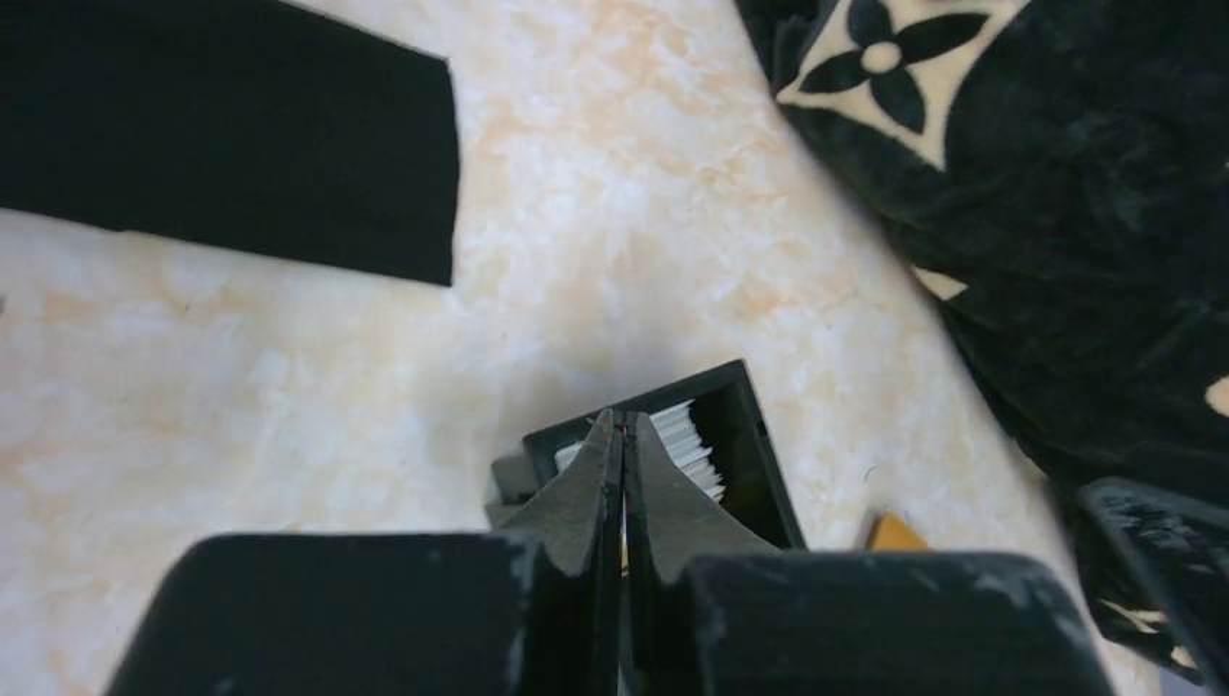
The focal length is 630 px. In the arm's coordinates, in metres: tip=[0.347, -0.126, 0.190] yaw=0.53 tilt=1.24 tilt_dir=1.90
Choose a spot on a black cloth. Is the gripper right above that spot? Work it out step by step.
Black cloth: at (228, 123)
Spot straight below the gripper: (438, 488)
Error right in the picture ≈ -0.110 m
Error up in the picture ≈ 0.146 m
Picture right, in the arm's axes = (cos(yaw), sin(yaw)) = (cos(0.53), sin(0.53)) = (0.863, 0.506)
Picture up, in the arm's axes = (-sin(yaw), cos(yaw)) = (-0.506, 0.863)
Move = error right * picture right + error up * picture up = -0.110 * (0.863, 0.506) + 0.146 * (-0.506, 0.863) = (-0.169, 0.070) m
New position = tip + move = (0.347, -0.126) + (-0.169, 0.070) = (0.178, -0.056) m
Length of the move = sqrt((-0.169)^2 + 0.070^2) = 0.183 m
Lined up (within 0.02 m)? 0.183 >= 0.02, so no
